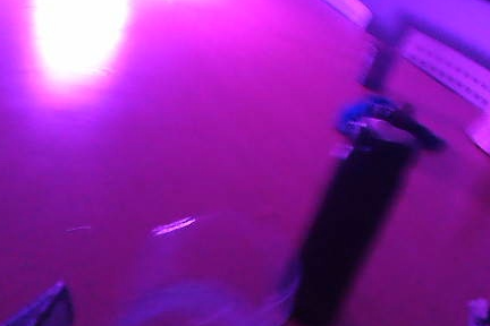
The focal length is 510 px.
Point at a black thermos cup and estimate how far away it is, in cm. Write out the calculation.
Location: (365, 185)
Opposite edges: (318, 211), (373, 238)
Apparent span = sqrt((373 - 318)^2 + (238 - 211)^2) = 61 px
Actual span ≈ 5.5 cm
Depth = focal length * actual span / apparent span = 510 * 5.5 / 61 = 46.0 cm
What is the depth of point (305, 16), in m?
1.603
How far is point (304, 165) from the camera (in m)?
0.772
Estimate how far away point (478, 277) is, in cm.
66.4
